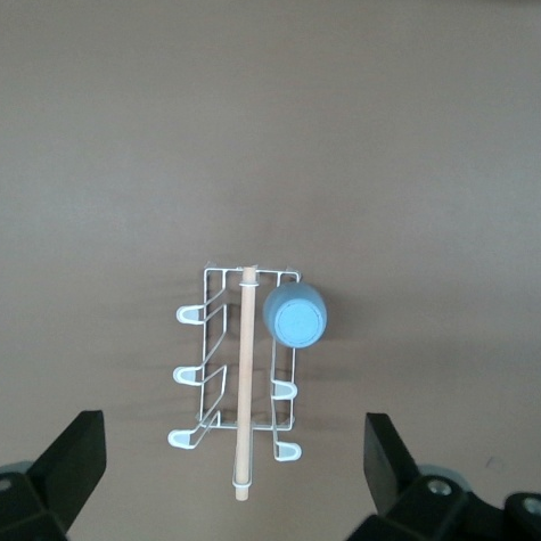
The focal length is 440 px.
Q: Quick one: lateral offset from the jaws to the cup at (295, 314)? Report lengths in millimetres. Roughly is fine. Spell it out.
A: forty-five millimetres to the right
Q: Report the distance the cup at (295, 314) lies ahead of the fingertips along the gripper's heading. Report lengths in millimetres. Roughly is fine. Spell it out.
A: three hundred four millimetres
